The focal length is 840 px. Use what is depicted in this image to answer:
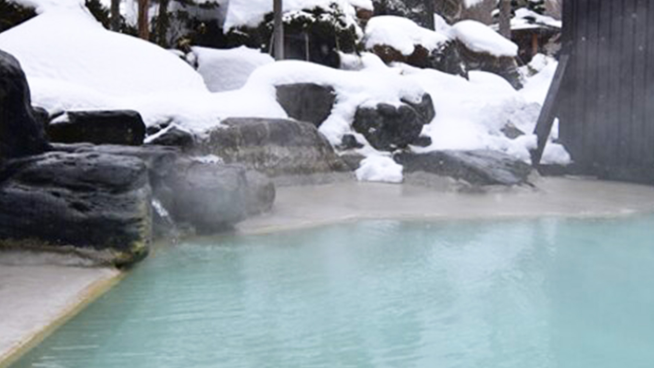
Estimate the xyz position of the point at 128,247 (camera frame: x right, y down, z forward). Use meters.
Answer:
(-1.16, 0.37, 4.94)

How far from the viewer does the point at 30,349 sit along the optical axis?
11.2 feet

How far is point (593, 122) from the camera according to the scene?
9.97 m

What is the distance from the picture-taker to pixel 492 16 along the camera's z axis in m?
32.0

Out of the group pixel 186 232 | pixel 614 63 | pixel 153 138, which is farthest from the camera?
pixel 614 63

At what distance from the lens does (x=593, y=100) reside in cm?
999

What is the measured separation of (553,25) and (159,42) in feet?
46.7

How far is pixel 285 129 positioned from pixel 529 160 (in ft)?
10.5

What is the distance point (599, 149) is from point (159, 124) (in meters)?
5.18

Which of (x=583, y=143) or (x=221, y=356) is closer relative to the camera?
(x=221, y=356)

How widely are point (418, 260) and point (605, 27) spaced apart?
5.70m

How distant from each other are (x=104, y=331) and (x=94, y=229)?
49.8 inches

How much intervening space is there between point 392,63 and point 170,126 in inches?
320

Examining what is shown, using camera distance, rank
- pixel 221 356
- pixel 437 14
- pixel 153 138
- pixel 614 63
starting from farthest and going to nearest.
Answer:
1. pixel 437 14
2. pixel 614 63
3. pixel 153 138
4. pixel 221 356

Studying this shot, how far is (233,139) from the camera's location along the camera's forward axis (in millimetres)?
8325

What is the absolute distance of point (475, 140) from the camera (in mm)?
10903

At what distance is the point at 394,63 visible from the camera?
15405mm

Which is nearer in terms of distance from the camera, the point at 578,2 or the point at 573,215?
the point at 573,215

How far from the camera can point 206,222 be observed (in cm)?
611

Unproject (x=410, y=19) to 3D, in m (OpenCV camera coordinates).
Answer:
(1.77, -3.49, 17.99)

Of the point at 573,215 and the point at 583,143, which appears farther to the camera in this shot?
the point at 583,143

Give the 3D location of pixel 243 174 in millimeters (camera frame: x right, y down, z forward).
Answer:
(-634, -69, 6408)

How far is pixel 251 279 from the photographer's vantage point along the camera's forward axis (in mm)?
4824
